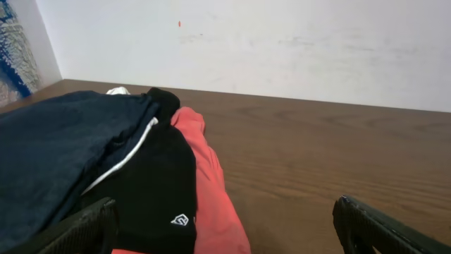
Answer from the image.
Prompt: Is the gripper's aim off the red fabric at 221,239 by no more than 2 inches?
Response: no

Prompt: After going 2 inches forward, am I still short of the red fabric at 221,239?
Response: yes

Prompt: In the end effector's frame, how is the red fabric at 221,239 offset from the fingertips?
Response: 0.2 inches left, 5.4 inches down, 3.6 inches forward

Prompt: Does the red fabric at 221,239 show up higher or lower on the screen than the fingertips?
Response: lower

